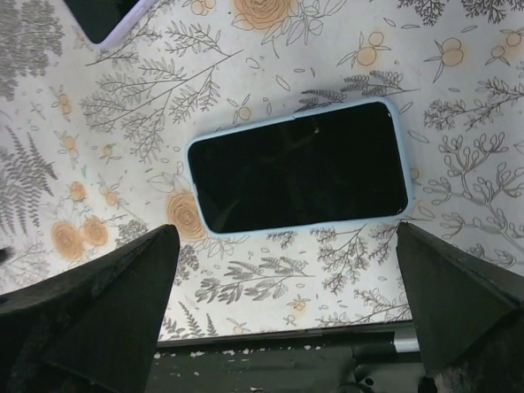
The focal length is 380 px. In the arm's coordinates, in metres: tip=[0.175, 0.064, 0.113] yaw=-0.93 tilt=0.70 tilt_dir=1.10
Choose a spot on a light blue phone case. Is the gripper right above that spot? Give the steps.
Light blue phone case: at (335, 107)
Where the gripper would land: (344, 175)
Gap right in the picture ≈ -0.005 m
Gap up in the picture ≈ 0.041 m
Picture right, in the arm's axes = (cos(yaw), sin(yaw)) = (cos(-0.93), sin(-0.93)) = (0.598, -0.802)
Picture up, in the arm's axes = (-sin(yaw), cos(yaw)) = (0.802, 0.598)
Move = gap right · picture right + gap up · picture up = -0.005 · (0.598, -0.802) + 0.041 · (0.802, 0.598) = (0.030, 0.029) m
New position = tip + move = (0.175, 0.064) + (0.030, 0.029) = (0.205, 0.093) m
Distance to move = √(0.030² + 0.029²) = 0.042 m
Lined up (within 0.02 m)? 0.042 ≥ 0.02, so no
